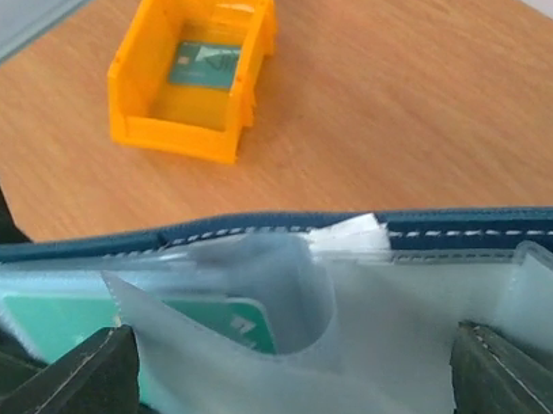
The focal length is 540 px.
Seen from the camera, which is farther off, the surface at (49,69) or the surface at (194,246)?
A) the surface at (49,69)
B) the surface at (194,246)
A
